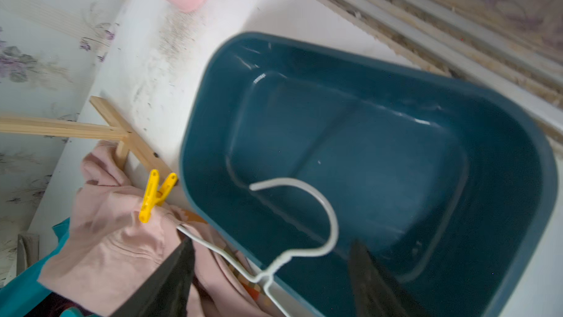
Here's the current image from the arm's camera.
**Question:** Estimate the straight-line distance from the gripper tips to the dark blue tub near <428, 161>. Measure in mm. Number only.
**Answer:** 147

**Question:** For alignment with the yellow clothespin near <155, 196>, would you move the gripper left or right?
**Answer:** left

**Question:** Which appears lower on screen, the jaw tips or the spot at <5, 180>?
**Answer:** the jaw tips

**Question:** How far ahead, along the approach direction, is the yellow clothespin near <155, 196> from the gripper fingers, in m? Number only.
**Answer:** 0.118

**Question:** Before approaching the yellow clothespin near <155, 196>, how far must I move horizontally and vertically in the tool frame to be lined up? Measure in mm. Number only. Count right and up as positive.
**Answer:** (-132, -78)

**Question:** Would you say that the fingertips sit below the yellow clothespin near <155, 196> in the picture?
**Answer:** yes

